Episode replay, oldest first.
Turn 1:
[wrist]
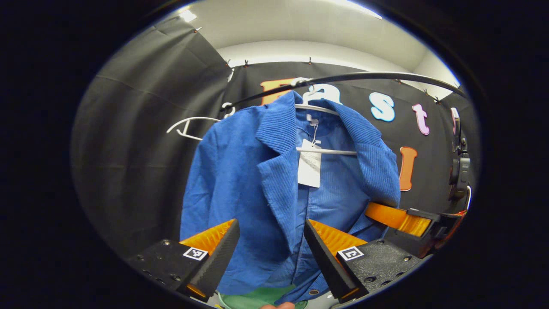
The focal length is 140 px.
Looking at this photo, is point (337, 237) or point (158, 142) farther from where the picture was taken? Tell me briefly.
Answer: Probably point (158, 142).
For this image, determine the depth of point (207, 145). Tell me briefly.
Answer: About 0.243 m from the camera.
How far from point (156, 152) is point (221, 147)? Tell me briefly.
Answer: Somewhere around 0.550 m.
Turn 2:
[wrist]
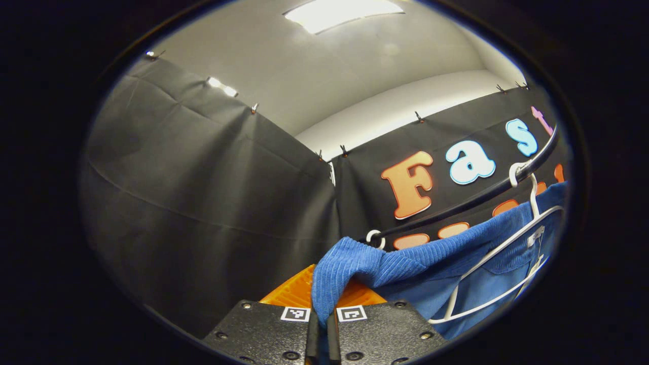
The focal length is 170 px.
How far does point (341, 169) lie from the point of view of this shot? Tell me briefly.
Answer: Looks like 1.072 m.
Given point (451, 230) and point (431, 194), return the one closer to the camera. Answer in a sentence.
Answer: Point (451, 230) is the nearer one.
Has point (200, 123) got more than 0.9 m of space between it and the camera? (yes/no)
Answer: no
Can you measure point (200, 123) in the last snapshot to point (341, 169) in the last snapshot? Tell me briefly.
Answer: Looks like 0.871 m.
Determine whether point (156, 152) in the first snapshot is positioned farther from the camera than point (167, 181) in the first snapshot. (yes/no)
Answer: no
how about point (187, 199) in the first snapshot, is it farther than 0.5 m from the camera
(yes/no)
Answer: no
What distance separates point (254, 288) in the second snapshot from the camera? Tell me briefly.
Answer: Looks like 0.376 m.
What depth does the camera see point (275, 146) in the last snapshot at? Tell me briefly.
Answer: About 0.741 m.
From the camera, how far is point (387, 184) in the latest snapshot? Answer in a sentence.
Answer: That's 0.793 m.
